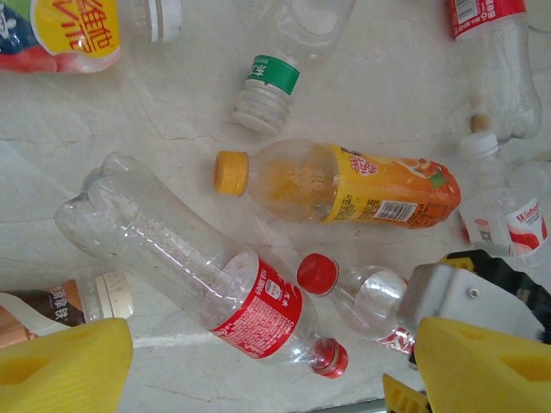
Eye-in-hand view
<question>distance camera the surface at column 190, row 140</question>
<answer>Close to 257 millimetres.</answer>
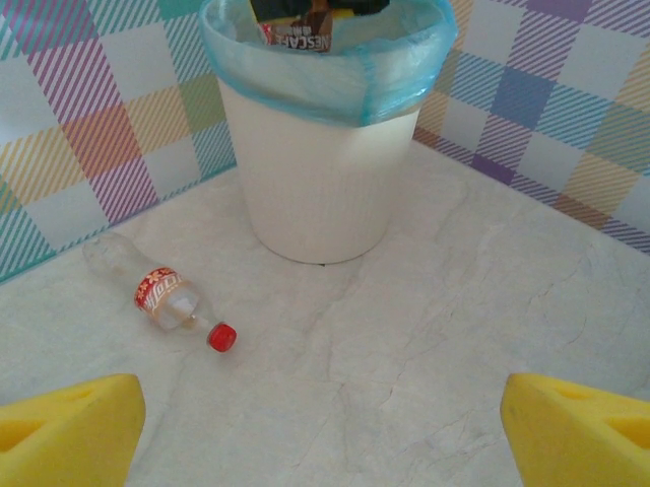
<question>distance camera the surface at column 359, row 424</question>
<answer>Close to 421 millimetres.</answer>
